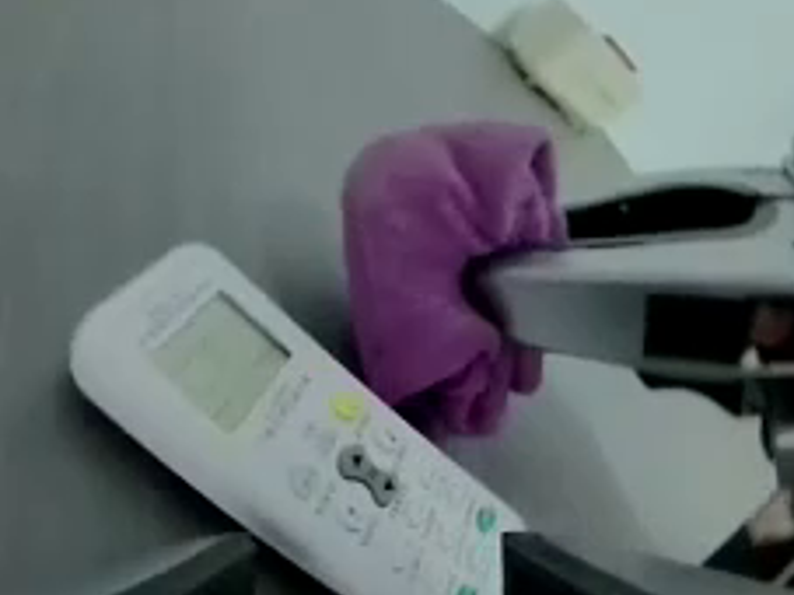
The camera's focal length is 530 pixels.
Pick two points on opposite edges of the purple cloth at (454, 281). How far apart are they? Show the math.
Physical size: about 9.7 cm
Endpoints: (454, 124), (454, 432)
Size in the image = 432 - 124 = 308 px
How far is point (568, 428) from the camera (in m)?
0.246
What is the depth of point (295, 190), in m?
0.214
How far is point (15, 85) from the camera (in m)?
0.146
